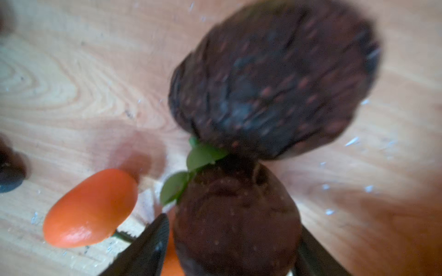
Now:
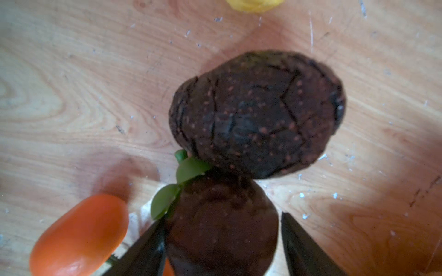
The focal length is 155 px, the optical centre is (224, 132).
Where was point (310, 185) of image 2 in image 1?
[336, 176]
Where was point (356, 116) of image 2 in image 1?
[398, 90]
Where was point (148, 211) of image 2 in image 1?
[158, 197]
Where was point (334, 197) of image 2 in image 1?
[367, 191]
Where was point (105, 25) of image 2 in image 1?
[110, 8]
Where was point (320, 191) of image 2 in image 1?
[348, 183]
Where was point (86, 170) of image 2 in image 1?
[101, 155]
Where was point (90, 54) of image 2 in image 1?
[99, 40]
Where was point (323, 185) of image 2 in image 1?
[353, 176]
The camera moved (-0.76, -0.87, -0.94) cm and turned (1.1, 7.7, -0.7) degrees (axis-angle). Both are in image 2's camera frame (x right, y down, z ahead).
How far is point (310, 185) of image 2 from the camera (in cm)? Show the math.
In image 1: (336, 176)
Lens distortion: small
Corrected for the turn = (336, 176) rotated by (-1.1, -7.7, 0.7) degrees = (307, 177)
Disparity in y = 177 - 185 = -8 px, too small to triangulate
Estimated depth ≈ 12.0 cm
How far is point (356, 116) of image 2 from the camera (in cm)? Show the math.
In image 1: (398, 90)
Lens distortion: small
Corrected for the turn = (398, 90) rotated by (-1.1, -7.7, 0.7) degrees = (357, 100)
Disparity in y = 100 - 116 = -16 px
Pixels from centre = 100 - 132 = -32 px
Depth = (focal length × move down - pixels from centre × move ahead) / disparity = (155 × (-0.87) - (-32) × (-0.94)) / (-16) = (-134.85 - 30.08) / (-16) = -164.93 / (-16) = 10.3 cm
